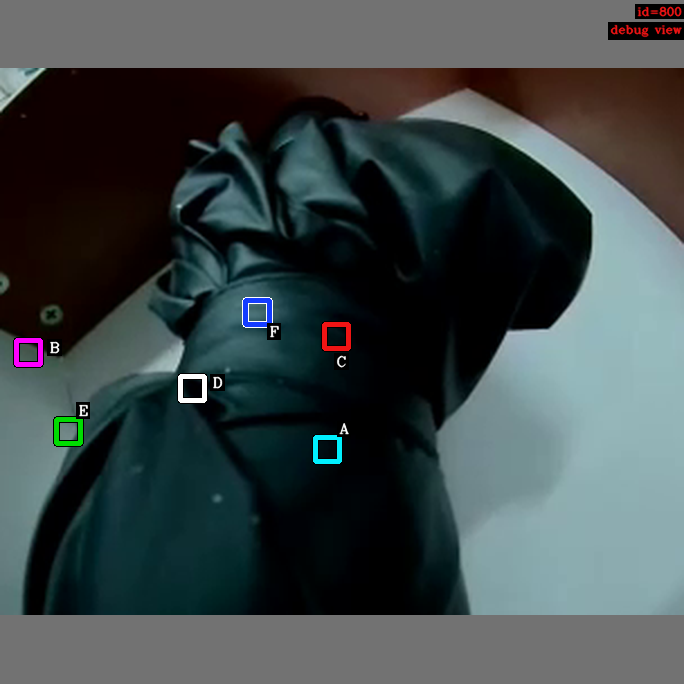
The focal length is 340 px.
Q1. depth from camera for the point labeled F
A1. about 4.1 in

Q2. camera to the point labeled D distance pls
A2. about 3.1 in

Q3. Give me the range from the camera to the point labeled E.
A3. about 13.2 in

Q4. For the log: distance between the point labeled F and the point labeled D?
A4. about 1.3 in

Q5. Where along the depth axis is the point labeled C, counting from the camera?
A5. about 3.9 in

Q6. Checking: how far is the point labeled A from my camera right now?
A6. about 2.8 in

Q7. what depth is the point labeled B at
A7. about 15.0 in

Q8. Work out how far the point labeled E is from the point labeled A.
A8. about 17.4 in

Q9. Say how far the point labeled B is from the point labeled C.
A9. about 21.2 in

